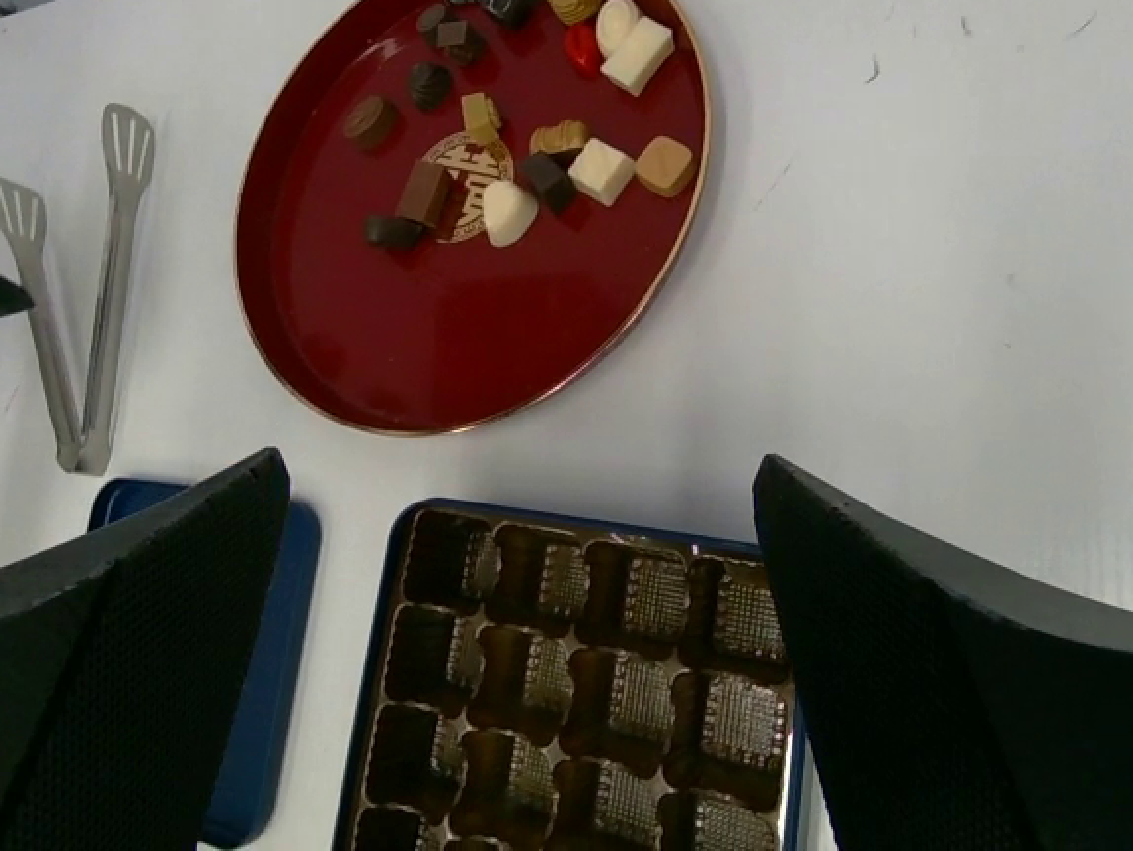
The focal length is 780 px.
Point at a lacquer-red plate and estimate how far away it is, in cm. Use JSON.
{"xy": [443, 336], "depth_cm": 42.9}
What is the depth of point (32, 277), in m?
0.610
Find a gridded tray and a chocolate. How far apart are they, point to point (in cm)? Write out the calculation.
Gridded tray: at (579, 682), depth ≈ 32.1 cm
Chocolate: at (553, 188), depth ≈ 39.7 cm
Offset in the image plane ≈ 22.4 cm
Depth offset = 39.7 − 32.1 = 7.6 cm
Total distance = √(offset in the image plane² + depth offset²) = √(22.4² + 7.6²) = 23.7 cm
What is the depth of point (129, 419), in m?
0.527
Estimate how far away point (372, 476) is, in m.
0.430
